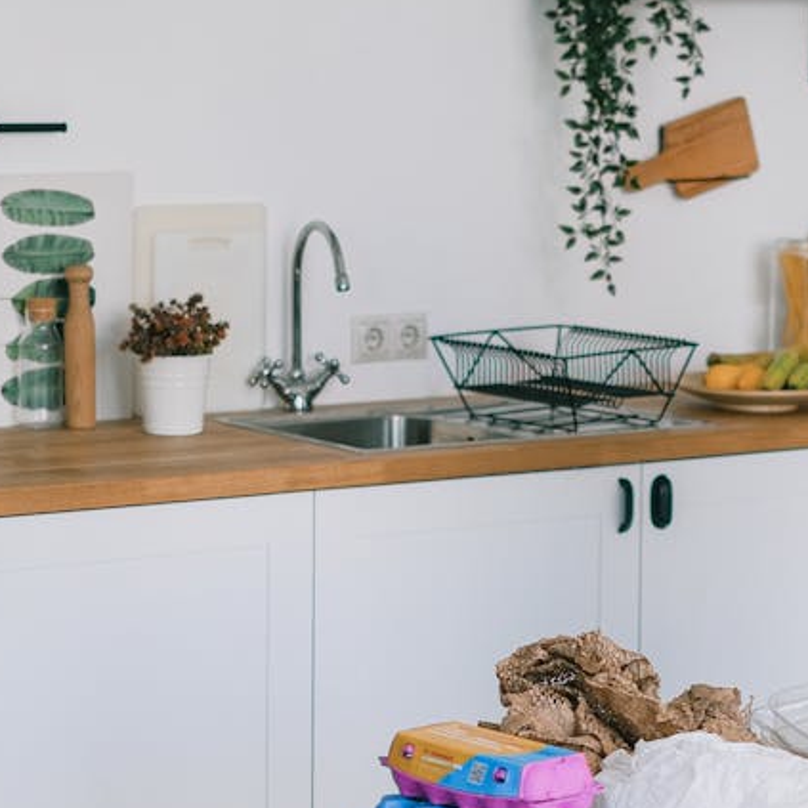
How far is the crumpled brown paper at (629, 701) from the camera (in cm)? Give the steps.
Edge pixels: (496, 727), (739, 689)
Real size ≈ 25.3 cm
Size in pixels = √((739 − 496)² + (727 − 689)²) = 246 px
Focal length ≈ 2260 px
Depth = focal length × real size ÷ size in pixels = 2260 × 25.3 ÷ 246 = 232.4 cm
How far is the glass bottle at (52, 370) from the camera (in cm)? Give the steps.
Edge pixels: (39, 297), (39, 425)
Real size ≈ 22.5 cm
Size in pixels = 425 − 297 = 128 px
Depth = focal length × real size ÷ size in pixels = 2260 × 22.5 ÷ 128 = 397.3 cm
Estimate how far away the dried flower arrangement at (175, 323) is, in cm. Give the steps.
Edge pixels: (124, 335), (229, 327)
Real size ≈ 18.3 cm
Size in pixels = √((229 − 124)² + (335 − 327)²) = 105 px
Depth = focal length × real size ÷ size in pixels = 2260 × 18.3 ÷ 105 = 393.9 cm
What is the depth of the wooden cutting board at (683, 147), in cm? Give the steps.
Edge pixels: (623, 179), (753, 134)
Real size ≈ 28.3 cm
Size in pixels = √((753 − 623)² + (179 − 134)²) = 138 px
Depth = focal length × real size ÷ size in pixels = 2260 × 28.3 ÷ 138 = 463.5 cm
